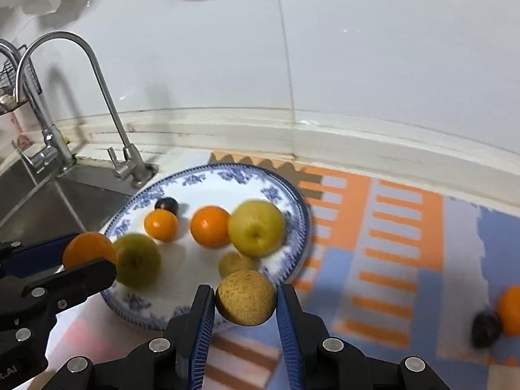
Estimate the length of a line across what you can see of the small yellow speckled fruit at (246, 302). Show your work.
Physical size ≈ 2.4 cm
Opposite edges: (246, 270), (246, 325)
Size in pixels = 325 − 270 = 55 px
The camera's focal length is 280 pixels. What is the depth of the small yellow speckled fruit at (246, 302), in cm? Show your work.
Depth = focal length × physical size / size in pixels = 280 × 2.4 / 55 = 12.2 cm
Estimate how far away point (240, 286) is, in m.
0.115
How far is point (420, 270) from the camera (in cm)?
20.1
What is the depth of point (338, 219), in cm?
26.2
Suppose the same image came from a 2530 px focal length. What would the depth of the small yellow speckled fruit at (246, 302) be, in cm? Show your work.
Depth = focal length × physical size / size in pixels = 2530 × 2.4 / 55 = 110.4 cm
